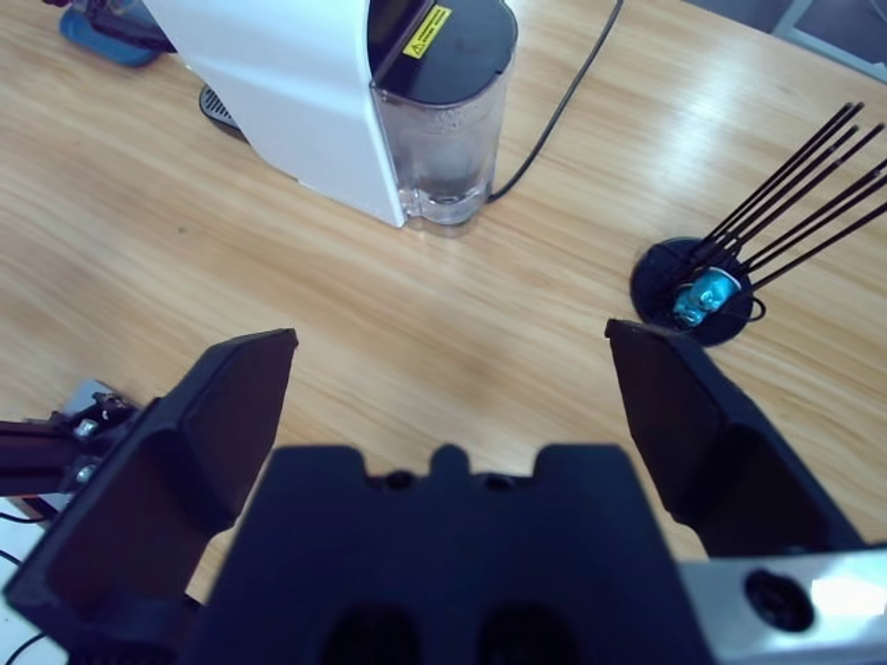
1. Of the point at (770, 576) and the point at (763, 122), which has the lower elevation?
the point at (763, 122)
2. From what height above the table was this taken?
approximately 0.378m
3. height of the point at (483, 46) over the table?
approximately 0.167m
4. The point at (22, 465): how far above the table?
approximately 0.089m
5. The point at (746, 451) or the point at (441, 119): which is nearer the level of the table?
the point at (441, 119)
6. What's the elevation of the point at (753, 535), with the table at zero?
approximately 0.302m
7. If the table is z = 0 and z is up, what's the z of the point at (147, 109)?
approximately 0.000m
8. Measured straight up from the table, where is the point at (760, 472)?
approximately 0.306m
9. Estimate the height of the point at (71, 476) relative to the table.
approximately 0.049m
